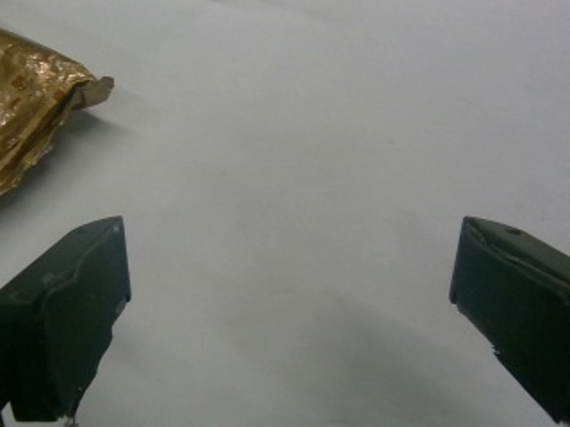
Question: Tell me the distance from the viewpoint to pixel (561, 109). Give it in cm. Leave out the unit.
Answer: 18.9

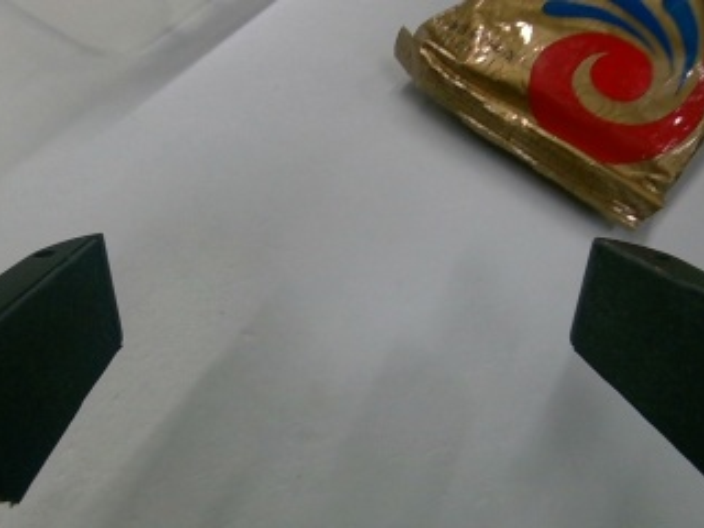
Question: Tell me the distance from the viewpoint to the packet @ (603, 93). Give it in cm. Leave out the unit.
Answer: 14.7

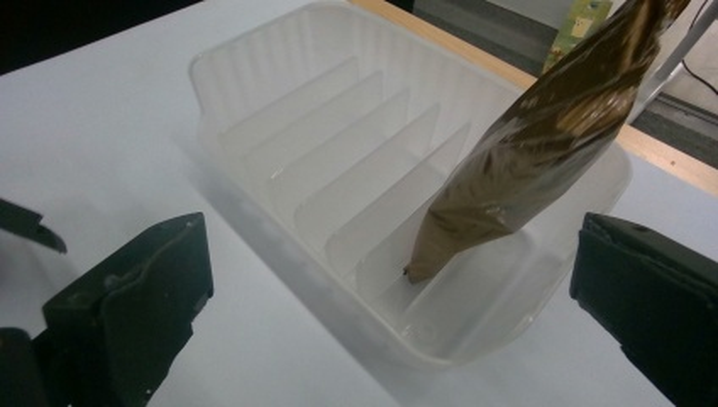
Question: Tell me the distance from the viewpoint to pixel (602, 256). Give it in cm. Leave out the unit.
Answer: 7.7

